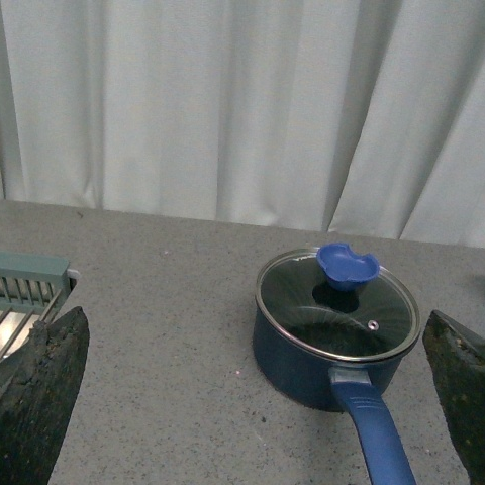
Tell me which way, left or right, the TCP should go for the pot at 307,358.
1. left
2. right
2.
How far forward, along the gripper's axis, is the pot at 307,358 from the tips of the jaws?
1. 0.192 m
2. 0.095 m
1.
